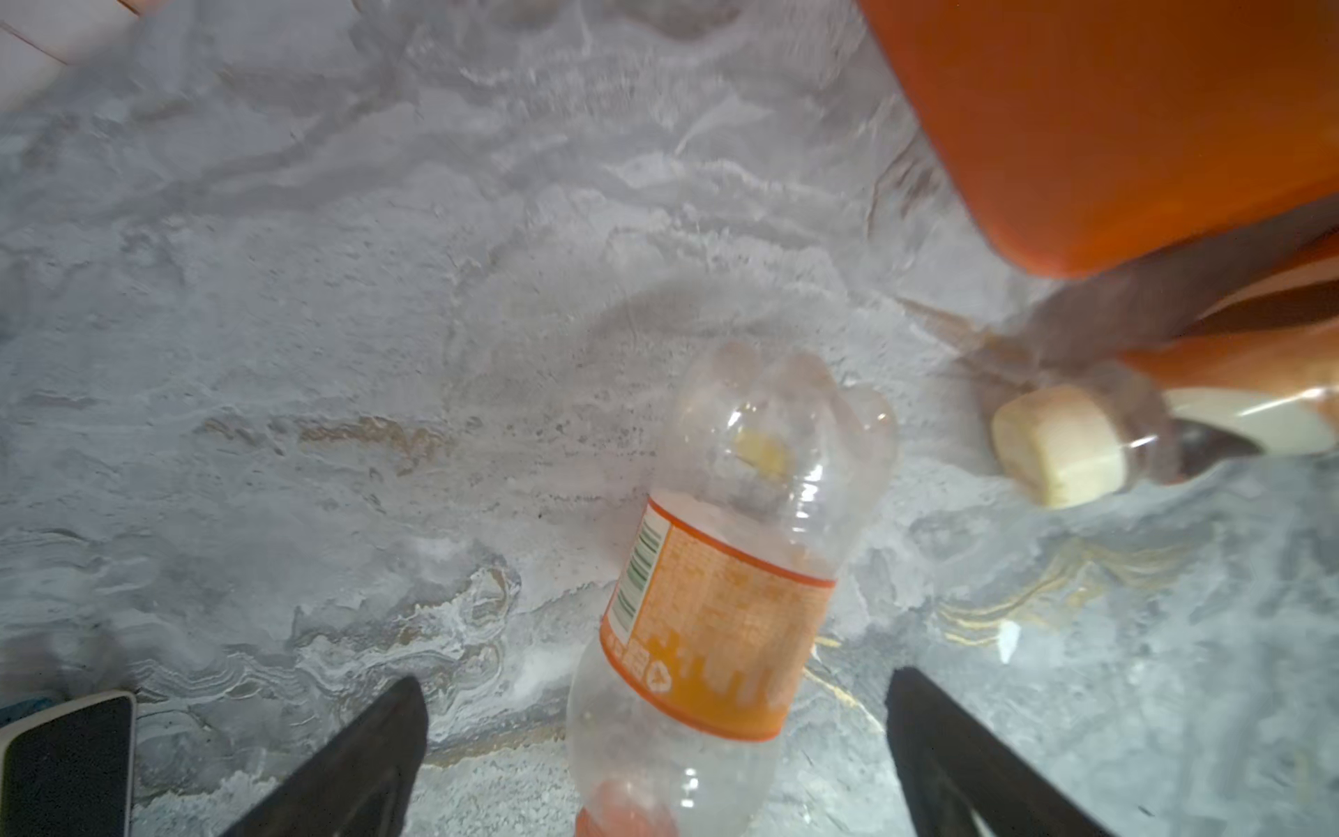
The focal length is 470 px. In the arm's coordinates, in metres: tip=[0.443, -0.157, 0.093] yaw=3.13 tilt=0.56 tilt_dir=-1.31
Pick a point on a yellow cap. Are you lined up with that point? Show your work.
Yellow cap: pixel (1053, 431)
Spot straight below the gripper: (665, 664)
Error right in the picture ≈ 0.102 m
Error up in the picture ≈ 0.053 m
Picture right, in the arm's axes = (cos(yaw), sin(yaw)) = (cos(3.13), sin(3.13)) = (-1.000, 0.012)
Picture up, in the arm's axes = (-sin(yaw), cos(yaw)) = (-0.012, -1.000)
Move = error right × picture right + error up × picture up = 0.102 × (-1.000, 0.012) + 0.053 × (-0.012, -1.000) = (-0.103, -0.052) m
Goal = tip + move = (0.443, -0.157) + (-0.103, -0.052) = (0.340, -0.209) m
Length of the move = √((-0.103)² + (-0.052)²) = 0.115 m
Lined up (within 0.02 m)? 0.115 ≥ 0.02, so no
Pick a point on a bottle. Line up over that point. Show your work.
Bottle: pixel (1160, 408)
Spot straight below the gripper: (665, 664)
Error right in the picture ≈ 0.123 m
Error up in the picture ≈ 0.057 m
Picture right, in the arm's axes = (cos(yaw), sin(yaw)) = (cos(3.13), sin(3.13)) = (-1.000, 0.012)
Picture up, in the arm's axes = (-sin(yaw), cos(yaw)) = (-0.012, -1.000)
Move = error right × picture right + error up × picture up = 0.123 × (-1.000, 0.012) + 0.057 × (-0.012, -1.000) = (-0.124, -0.056) m
Goal = tip + move = (0.443, -0.157) + (-0.124, -0.056) = (0.319, -0.213) m
Length of the move = √((-0.124)² + (-0.056)²) = 0.136 m
Lined up before the move (within 0.02 m)? 0.136 ≥ 0.02, so no
